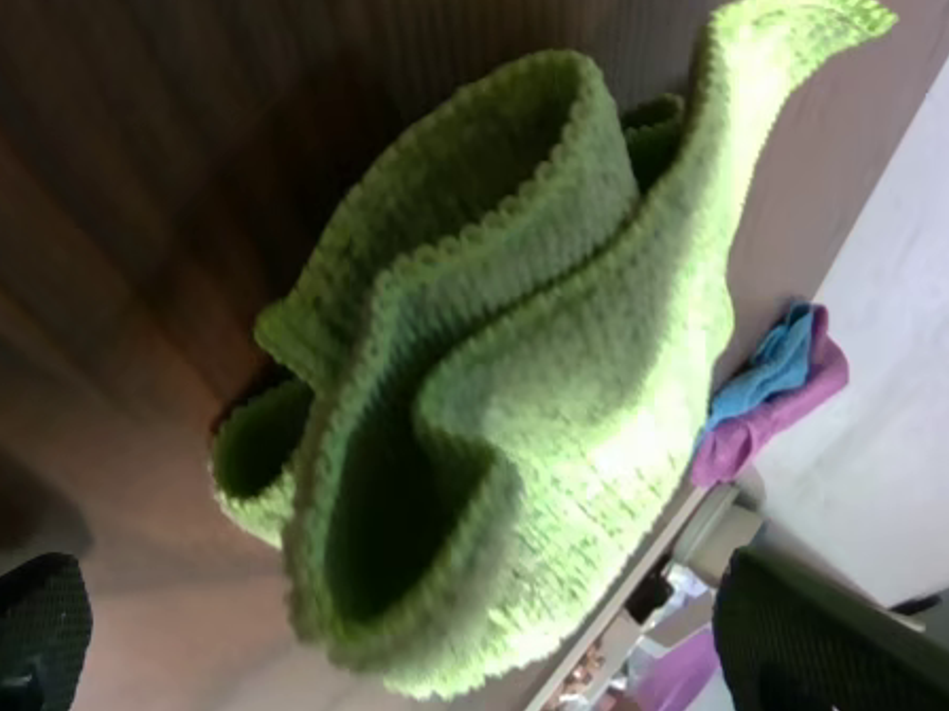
To point the jaws dead-on at the lime-green cloth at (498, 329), how much should they move horizontally and vertically in the gripper's own frame? Give it in centimeters. A rough figure will do.
Answer: right 2 cm, up 3 cm
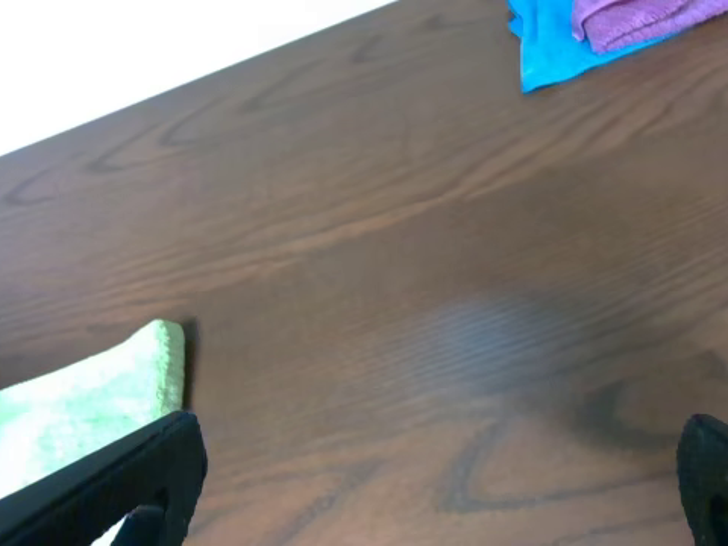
To point the jaws dead-on at the purple cloth at (618, 23), how much should they move horizontally and vertically in the gripper's own frame? Give it in centimeters. A rough figure will do.
Answer: right 16 cm, up 9 cm
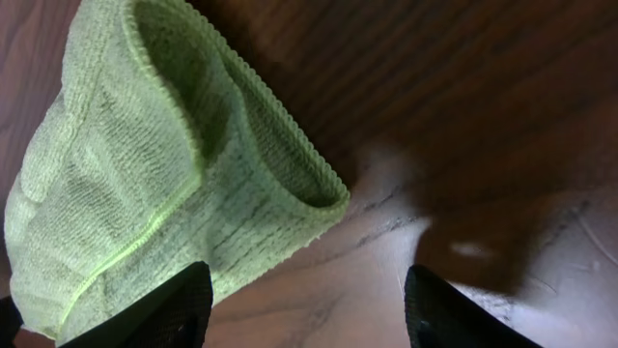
To point the jaws dead-on at the lime-green cloth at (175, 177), how much should they move horizontally and vertically in the gripper's own frame? Give it in centimeters. A rough figure will do.
Answer: left 5 cm, up 2 cm
